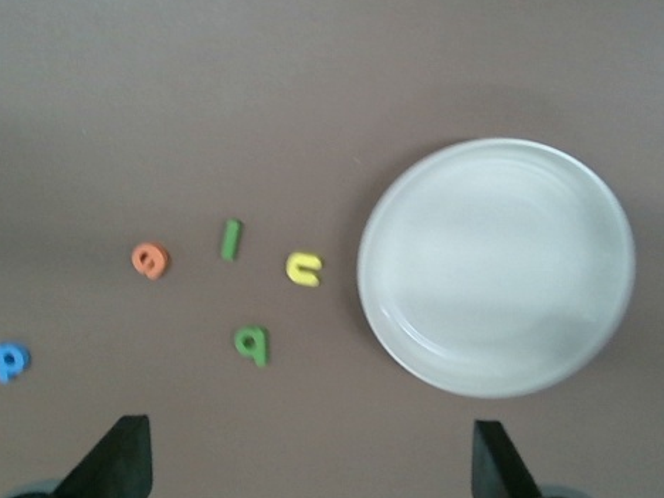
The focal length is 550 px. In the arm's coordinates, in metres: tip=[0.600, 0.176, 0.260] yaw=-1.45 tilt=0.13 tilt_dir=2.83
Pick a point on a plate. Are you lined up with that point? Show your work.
Plate: pixel (498, 254)
Where the gripper would land: (353, 230)
Offset right in the picture ≈ 0.111 m
Offset up in the picture ≈ -0.018 m
Picture right, in the arm's axes = (cos(yaw), sin(yaw)) = (cos(-1.45), sin(-1.45)) = (0.121, -0.993)
Picture up, in the arm's axes = (-sin(yaw), cos(yaw)) = (0.993, 0.121)
Move = offset right × picture right + offset up × picture up = 0.111 × (0.121, -0.993) + (-0.018) × (0.993, 0.121) = (-0.004, -0.112) m
Goal = tip + move = (0.600, 0.176) + (-0.004, -0.112) = (0.596, 0.064) m
Distance to move = √((-0.004)² + (-0.112)²) = 0.112 m
Lined up (within 0.02 m)? 0.112 ≥ 0.02, so no
